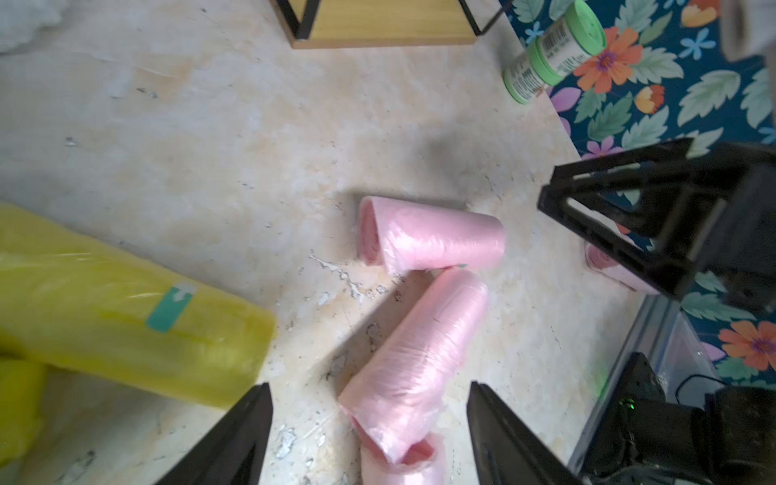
[request] Which vertical direction in the frame gets the long yellow roll at (101, 314) over to the pink roll at (410, 236)?
[reply] up
[request] right or left: the pink roll at (410, 236) position relative to gripper in the photo?
[reply] right
[request] Is the pink roll at (410, 236) positioned nearer to the camera than the long yellow roll at (101, 314), or farther away from it? Answer with closer or farther.
[reply] farther
[request] I'm trying to figure out the layout here. Is the long yellow roll at (101, 314) on the left or the right of the pink roll at (410, 236) in the photo?
[reply] left
